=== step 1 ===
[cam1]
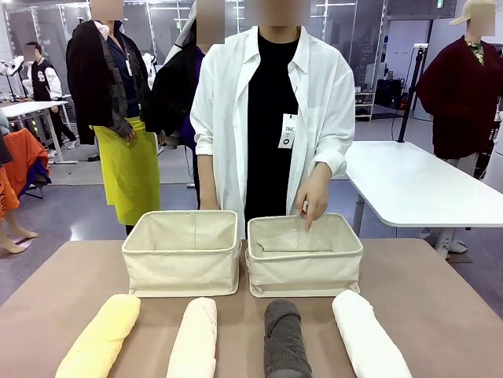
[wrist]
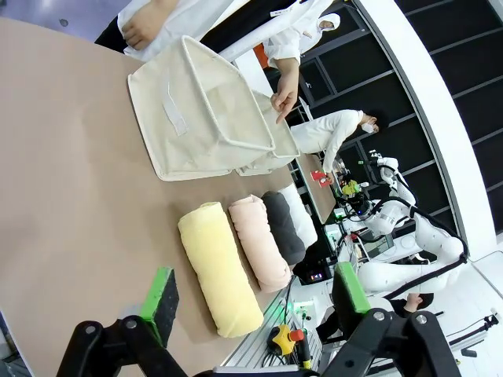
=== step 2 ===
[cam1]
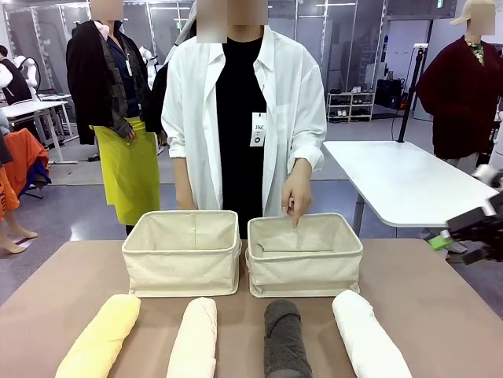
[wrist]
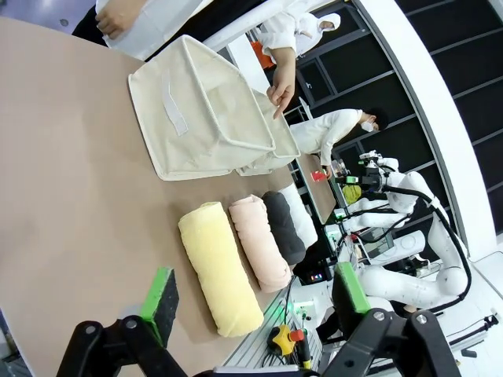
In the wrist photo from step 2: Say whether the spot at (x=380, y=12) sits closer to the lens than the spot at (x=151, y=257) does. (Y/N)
N

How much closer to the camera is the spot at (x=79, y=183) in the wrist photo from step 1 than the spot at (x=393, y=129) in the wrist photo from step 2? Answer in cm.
403.1

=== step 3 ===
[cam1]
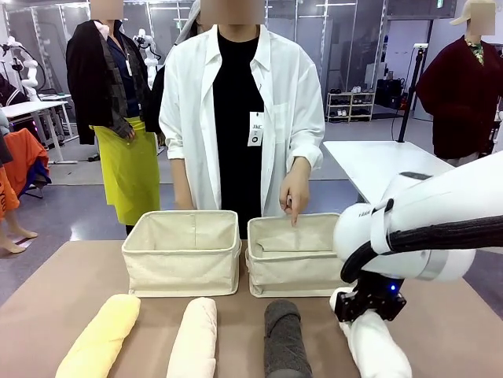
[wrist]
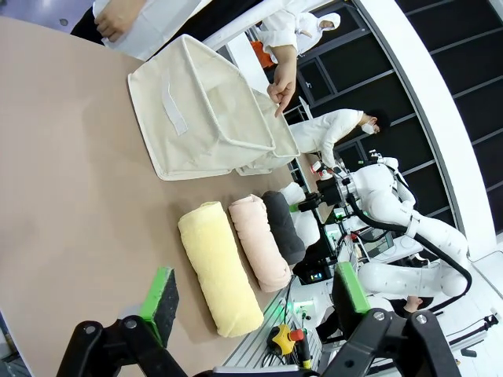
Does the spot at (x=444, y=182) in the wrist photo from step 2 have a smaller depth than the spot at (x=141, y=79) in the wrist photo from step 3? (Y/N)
N

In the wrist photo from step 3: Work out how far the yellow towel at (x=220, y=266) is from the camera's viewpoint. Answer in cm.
42.4

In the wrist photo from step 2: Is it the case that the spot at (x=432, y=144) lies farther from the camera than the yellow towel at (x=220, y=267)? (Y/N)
Y

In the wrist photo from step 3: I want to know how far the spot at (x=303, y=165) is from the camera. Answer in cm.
239.0

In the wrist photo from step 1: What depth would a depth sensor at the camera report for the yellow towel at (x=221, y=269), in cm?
42.4

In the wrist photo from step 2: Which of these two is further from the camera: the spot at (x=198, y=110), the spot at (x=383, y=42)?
spot at (x=383, y=42)

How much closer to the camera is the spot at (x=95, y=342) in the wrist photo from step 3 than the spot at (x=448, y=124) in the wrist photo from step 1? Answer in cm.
362.2

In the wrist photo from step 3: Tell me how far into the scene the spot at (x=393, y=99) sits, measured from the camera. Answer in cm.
420.3

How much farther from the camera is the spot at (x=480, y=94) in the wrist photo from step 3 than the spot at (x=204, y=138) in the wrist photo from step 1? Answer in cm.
291.3

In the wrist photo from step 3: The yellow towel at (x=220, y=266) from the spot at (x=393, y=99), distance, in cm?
479.3

